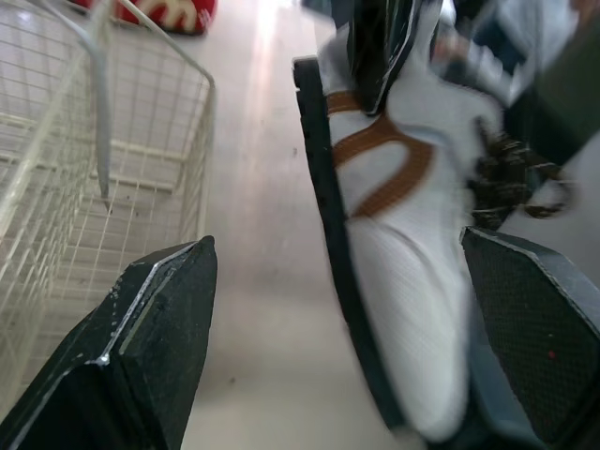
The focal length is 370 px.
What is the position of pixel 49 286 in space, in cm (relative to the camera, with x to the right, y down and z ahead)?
(-15.2, 3.7, 21.9)

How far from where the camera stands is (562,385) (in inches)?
2.49

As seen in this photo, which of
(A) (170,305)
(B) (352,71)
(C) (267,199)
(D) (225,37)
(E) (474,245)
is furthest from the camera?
(D) (225,37)

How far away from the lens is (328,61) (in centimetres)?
16.2

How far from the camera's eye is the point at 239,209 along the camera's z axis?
0.319m

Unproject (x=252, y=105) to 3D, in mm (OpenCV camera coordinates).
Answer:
(-55, -132, 408)

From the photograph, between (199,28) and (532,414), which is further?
(199,28)

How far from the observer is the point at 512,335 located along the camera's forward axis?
3.05 inches

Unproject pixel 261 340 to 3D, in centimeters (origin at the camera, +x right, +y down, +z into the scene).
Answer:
(-2.9, 8.1, 26.0)

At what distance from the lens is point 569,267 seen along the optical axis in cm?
6.9

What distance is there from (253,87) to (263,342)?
0.973ft

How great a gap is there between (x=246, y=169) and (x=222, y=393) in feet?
0.650

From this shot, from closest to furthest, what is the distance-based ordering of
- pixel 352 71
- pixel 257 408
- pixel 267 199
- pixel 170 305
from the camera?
pixel 170 305 → pixel 352 71 → pixel 257 408 → pixel 267 199

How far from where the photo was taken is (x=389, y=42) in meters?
0.145

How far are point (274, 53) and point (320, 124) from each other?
378mm

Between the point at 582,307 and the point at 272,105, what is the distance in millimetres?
401

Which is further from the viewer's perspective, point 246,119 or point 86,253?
point 246,119

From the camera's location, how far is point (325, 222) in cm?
15.7

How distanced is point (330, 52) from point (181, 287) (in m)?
0.131

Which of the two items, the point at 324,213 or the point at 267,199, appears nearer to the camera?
the point at 324,213

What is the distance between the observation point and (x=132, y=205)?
27.6 cm

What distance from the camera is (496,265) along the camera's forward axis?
84 millimetres
